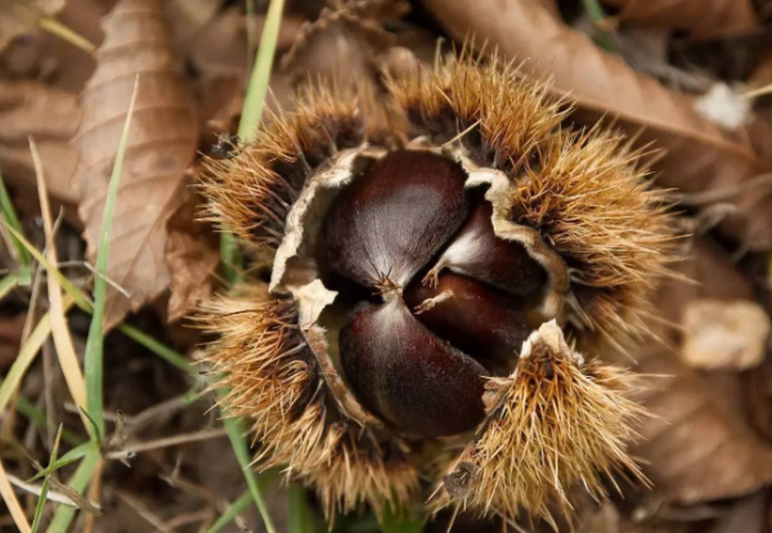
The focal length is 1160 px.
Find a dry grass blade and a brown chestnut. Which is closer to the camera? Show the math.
Dry grass blade: at (101, 281), depth ≈ 21.8 cm
Brown chestnut: at (411, 372), depth ≈ 19.5 cm
Comparison: 19.5 < 21.8
Closer: brown chestnut
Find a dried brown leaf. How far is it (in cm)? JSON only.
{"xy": [189, 258], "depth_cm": 22.7}
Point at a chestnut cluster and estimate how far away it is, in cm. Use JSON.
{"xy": [438, 292], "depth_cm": 19.4}
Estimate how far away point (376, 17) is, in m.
0.24
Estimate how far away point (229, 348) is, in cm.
20.4
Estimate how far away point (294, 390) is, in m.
0.20
